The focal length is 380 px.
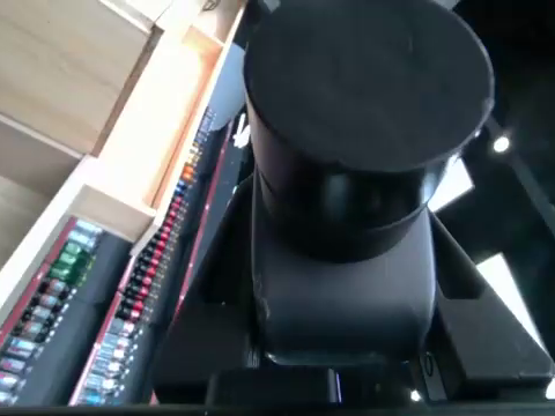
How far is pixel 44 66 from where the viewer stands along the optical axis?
643mm

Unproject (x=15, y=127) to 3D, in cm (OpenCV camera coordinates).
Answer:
(-49.0, -15.1, 70.9)

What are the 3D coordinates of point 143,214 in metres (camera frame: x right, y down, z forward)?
(-0.309, 0.014, 0.877)

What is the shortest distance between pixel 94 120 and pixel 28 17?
0.605 ft

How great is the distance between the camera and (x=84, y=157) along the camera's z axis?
73.7 centimetres

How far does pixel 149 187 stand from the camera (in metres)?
0.972

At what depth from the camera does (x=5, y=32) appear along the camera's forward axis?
60.7 centimetres

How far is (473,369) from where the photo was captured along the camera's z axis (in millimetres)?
69

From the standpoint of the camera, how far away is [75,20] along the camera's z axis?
59.2cm

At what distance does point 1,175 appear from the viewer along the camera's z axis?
2.538 ft

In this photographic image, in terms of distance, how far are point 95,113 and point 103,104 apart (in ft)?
0.091

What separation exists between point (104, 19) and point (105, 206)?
417mm

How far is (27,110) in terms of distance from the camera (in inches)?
27.43

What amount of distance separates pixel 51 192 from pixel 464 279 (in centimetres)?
89.5

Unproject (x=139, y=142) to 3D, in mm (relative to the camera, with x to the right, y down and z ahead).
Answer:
(-384, -182, 1051)

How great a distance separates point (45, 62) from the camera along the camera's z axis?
2.095 feet

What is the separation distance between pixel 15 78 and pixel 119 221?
0.359 meters
